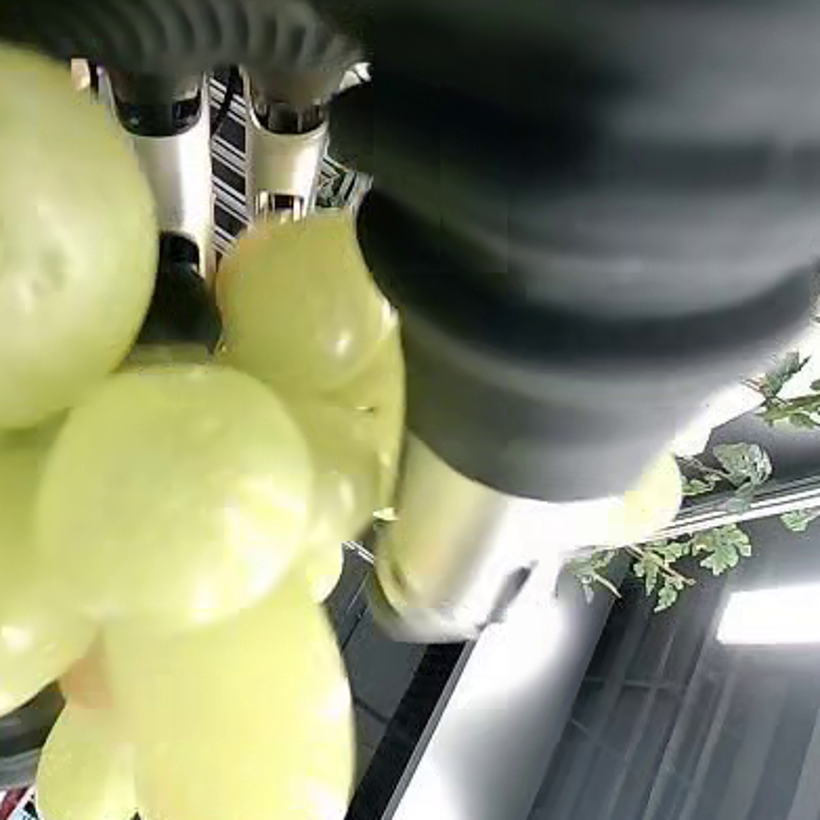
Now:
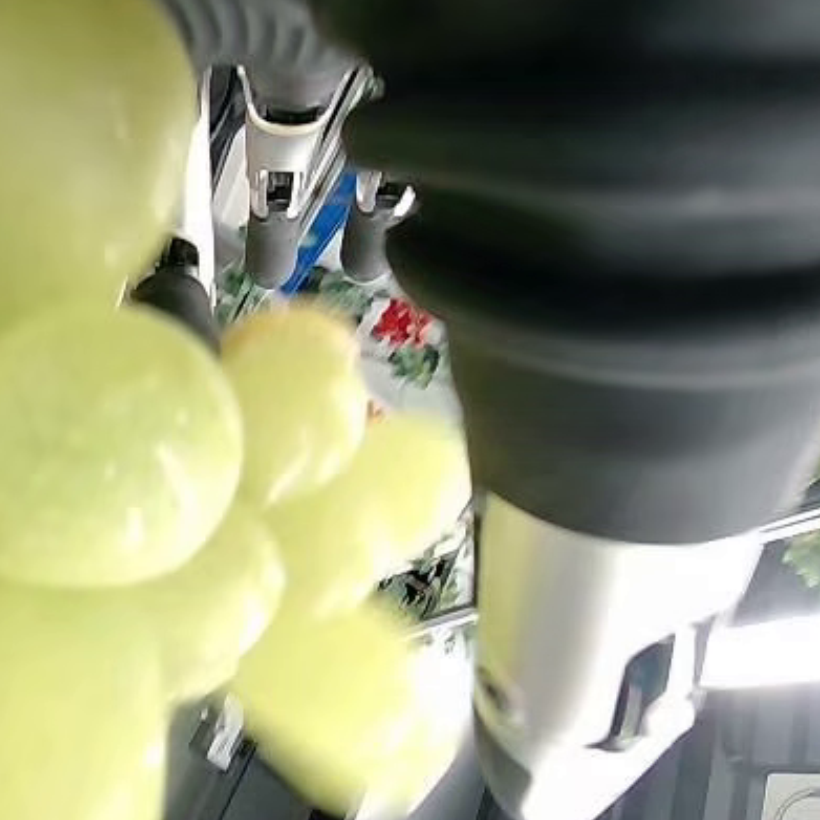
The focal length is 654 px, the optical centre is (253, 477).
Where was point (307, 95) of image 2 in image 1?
on the gripper
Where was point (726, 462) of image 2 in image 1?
moved
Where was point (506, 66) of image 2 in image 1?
on the gripper
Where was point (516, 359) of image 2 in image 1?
on the gripper
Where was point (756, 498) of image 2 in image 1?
on the gripper
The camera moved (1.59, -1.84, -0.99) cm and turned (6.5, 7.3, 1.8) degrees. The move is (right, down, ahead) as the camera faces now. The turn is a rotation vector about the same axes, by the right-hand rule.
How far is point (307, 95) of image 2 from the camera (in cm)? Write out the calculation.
In image 1: it moves with the camera, so can't triangulate
Estimated depth: about 12.9 cm
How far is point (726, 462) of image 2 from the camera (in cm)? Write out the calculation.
In image 1: it moved, so can't triangulate
Estimated depth: about 6.7 cm
